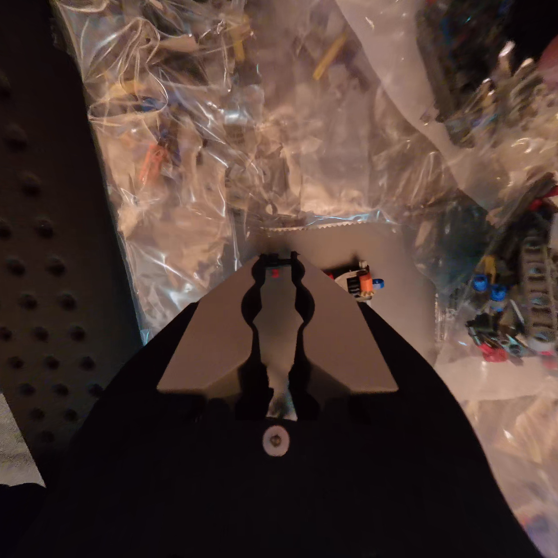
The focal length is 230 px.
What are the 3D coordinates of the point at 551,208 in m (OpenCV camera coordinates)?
(0.121, -0.032, 0.105)

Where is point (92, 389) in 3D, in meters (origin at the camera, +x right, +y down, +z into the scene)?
(-0.129, 0.076, 0.162)

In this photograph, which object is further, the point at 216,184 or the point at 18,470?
the point at 18,470

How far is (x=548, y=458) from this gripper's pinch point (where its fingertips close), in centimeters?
31.3

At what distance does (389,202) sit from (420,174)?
0.023 metres

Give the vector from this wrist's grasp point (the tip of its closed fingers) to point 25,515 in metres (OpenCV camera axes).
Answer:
(-0.219, 0.219, 0.050)

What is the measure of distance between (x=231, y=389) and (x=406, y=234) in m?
0.143

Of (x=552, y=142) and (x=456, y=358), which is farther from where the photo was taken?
(x=456, y=358)

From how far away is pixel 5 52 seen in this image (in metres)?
0.107

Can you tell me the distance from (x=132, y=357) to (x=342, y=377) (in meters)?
0.063

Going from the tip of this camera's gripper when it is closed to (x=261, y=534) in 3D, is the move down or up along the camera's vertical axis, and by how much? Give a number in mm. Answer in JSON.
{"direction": "down", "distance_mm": 56}

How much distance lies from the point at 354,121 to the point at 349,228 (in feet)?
0.195

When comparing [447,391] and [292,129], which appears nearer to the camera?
[447,391]

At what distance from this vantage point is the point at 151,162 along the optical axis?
0.431 feet

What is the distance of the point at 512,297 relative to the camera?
0.109 metres

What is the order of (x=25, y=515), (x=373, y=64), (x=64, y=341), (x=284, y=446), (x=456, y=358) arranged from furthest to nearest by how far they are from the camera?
1. (x=25, y=515)
2. (x=456, y=358)
3. (x=64, y=341)
4. (x=373, y=64)
5. (x=284, y=446)

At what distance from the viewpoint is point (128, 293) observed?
15.5 cm

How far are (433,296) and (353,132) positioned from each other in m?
0.122

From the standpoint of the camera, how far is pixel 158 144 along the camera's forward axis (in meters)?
0.128

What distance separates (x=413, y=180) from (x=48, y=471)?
33.9cm

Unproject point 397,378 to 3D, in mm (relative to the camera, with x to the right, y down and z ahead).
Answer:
(34, 28, 66)

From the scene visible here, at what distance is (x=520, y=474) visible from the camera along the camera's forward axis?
22.1cm

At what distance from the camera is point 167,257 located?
150mm

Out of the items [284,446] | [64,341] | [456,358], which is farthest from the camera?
[456,358]

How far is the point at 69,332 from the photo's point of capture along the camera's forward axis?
0.490 ft

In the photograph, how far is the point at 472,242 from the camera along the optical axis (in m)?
0.154

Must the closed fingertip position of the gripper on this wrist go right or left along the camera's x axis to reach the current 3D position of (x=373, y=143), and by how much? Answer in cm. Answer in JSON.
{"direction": "right", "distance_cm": 5.3}
